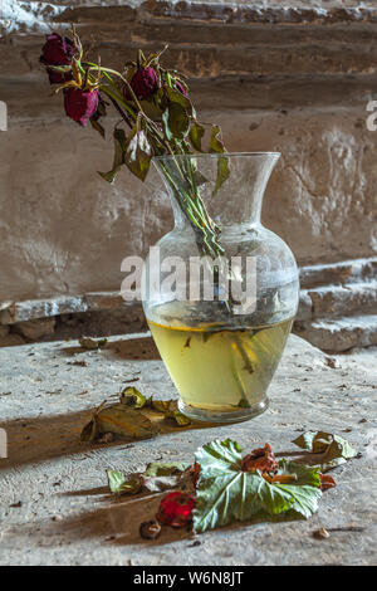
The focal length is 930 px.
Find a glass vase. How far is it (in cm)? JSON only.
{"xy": [219, 286], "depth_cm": 75.5}
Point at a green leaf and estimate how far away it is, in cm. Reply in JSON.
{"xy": [248, 489], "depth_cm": 64.5}
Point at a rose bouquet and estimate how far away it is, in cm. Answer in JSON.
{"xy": [141, 123], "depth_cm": 74.8}
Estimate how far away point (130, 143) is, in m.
0.73
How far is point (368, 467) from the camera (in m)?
0.70
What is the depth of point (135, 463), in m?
0.72
